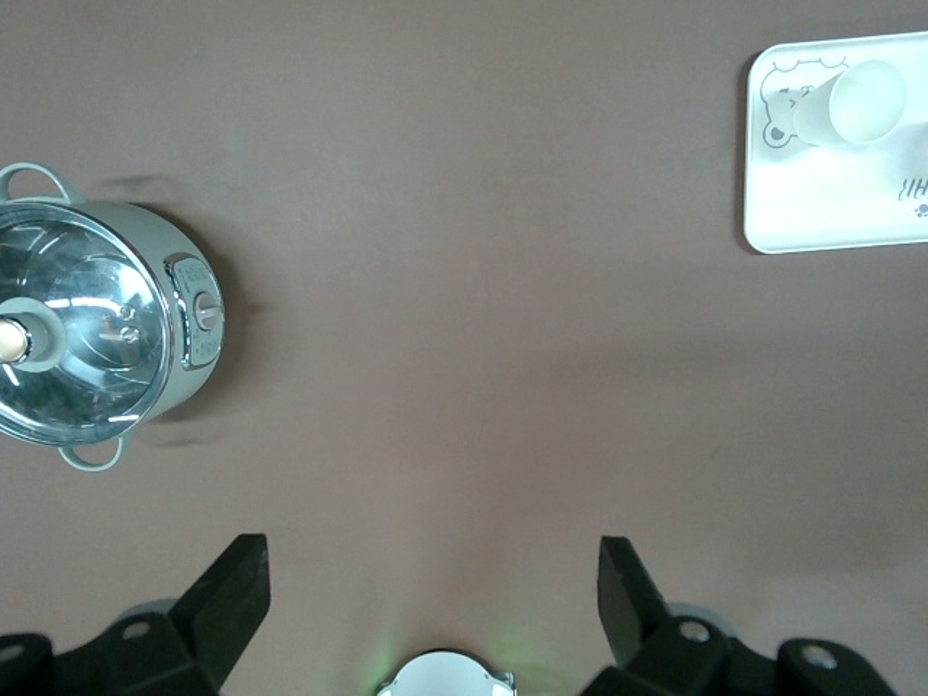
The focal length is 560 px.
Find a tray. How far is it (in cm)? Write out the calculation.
Location: (827, 218)
Edge pixels: (835, 39), (835, 248)
Span in pixels = 248 - 39 = 209 px
Real span ~ 22.3 cm
Distance from the camera = focal length * real span / span in pixels = 560 * 22.3 / 209 = 59.8 cm
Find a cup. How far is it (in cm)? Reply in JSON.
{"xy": [866, 105], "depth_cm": 58.6}
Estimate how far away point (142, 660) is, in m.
0.099
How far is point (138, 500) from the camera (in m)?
0.717
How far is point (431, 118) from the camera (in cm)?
62.0
